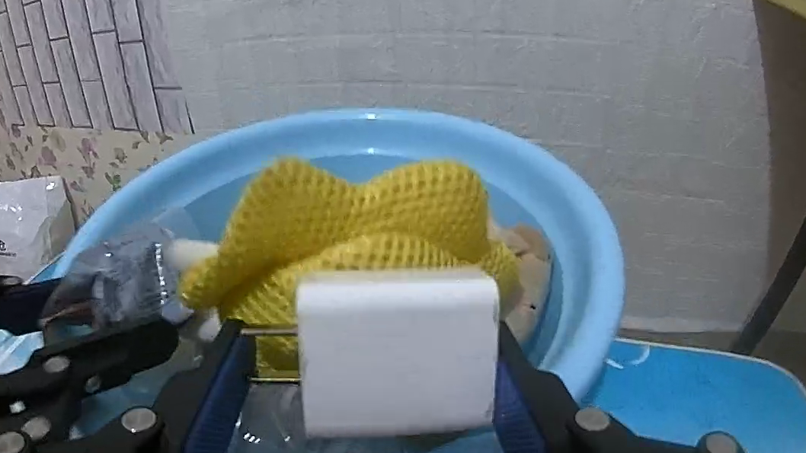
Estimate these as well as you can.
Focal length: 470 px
left or right: which way does the packet go to reach the white charger block at column 398, row 351?
=> right
the spot where the white charger block at column 398, row 351 is: what camera-relative move (left/right, up/down, forward/back) gets the basin at column 600, row 240 there?
=> left by 0.088 metres, down by 0.018 metres, back by 0.072 metres
In comparison to the packet, how is the white charger block at column 398, row 351 placed relative to the camera: farther or closer?
=> closer
Is the width of the white charger block at column 398, row 351 smaller than 0.03 metres? (yes/no)
=> no
